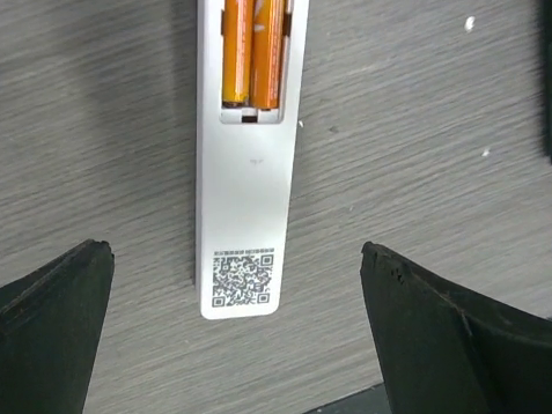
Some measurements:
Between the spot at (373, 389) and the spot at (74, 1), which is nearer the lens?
The spot at (74, 1)
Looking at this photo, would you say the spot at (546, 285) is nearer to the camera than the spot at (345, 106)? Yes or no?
No
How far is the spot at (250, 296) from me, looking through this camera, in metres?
0.196 metres
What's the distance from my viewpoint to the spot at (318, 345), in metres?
0.250 metres
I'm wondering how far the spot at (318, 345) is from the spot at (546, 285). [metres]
0.141 metres
